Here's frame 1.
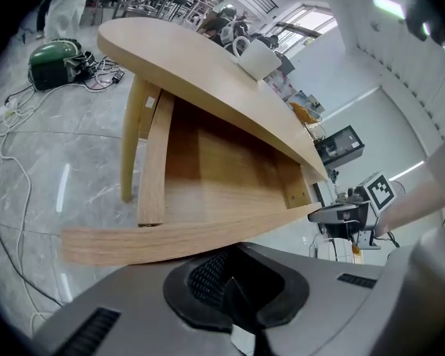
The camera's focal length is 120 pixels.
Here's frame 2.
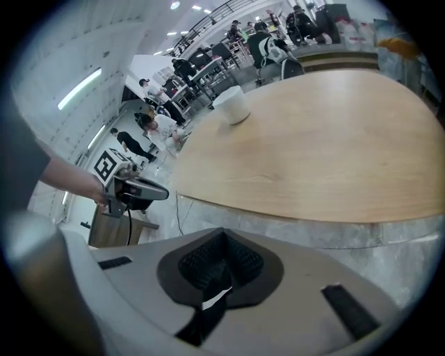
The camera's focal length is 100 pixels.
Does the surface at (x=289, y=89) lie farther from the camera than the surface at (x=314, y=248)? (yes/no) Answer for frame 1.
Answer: Yes
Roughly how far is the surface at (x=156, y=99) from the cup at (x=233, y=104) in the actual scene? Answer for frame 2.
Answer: Roughly 3.05 meters
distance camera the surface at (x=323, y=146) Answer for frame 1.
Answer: Roughly 1.42 meters
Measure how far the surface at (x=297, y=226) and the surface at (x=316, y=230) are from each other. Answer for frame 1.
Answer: Roughly 0.73 meters
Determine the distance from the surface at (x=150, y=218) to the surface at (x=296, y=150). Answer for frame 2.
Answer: Roughly 2.02 meters
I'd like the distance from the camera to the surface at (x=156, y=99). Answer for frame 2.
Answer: Roughly 2.11 meters
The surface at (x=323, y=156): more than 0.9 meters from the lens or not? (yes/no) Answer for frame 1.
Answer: Yes
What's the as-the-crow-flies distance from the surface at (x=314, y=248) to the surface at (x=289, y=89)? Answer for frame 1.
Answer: Roughly 3.44 meters
